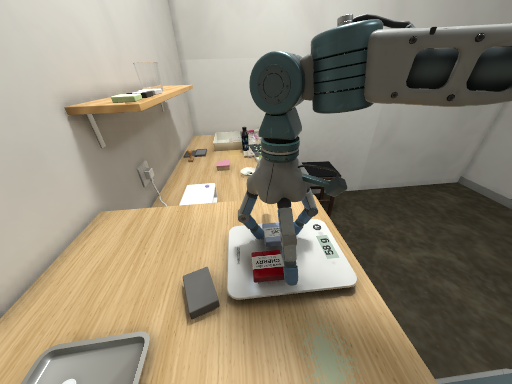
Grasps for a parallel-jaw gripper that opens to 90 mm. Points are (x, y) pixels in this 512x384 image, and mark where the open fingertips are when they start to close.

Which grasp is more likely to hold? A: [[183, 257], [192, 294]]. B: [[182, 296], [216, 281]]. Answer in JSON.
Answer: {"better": "B", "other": "finger_hits_object"}

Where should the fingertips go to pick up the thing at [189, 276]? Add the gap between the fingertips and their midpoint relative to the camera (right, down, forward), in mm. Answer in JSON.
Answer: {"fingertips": [[180, 301], [220, 284]], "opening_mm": 67, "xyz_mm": [-92, 169, 331]}

